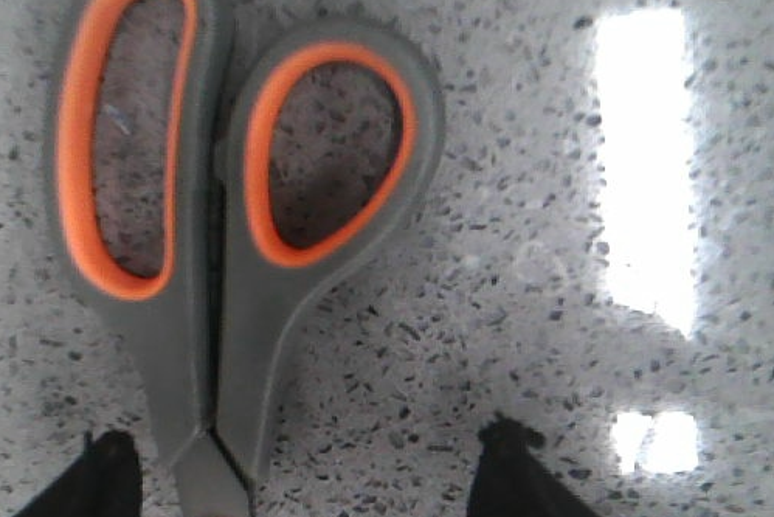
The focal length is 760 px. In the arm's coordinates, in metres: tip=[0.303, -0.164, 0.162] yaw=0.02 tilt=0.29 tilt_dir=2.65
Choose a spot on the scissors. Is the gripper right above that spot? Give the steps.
Scissors: pixel (208, 357)
Where the gripper would land: (355, 390)
Offset right in the image ~ -0.030 m
Offset up in the image ~ 0.005 m
Image right, in the arm's axes = (cos(yaw), sin(yaw)) = (cos(0.02), sin(0.02)) = (1.000, 0.020)
Image up, in the arm's axes = (-sin(yaw), cos(yaw)) = (-0.020, 1.000)
Move = offset right * image right + offset up * image up = -0.030 * (1.000, 0.020) + 0.005 * (-0.020, 1.000) = (-0.030, 0.004) m
Goal = tip + move = (0.303, -0.164) + (-0.030, 0.004) = (0.273, -0.160) m
Distance to move = sqrt((-0.030)**2 + 0.004**2) = 0.030 m
Lined up (within 0.02 m)? 0.030 >= 0.02, so no
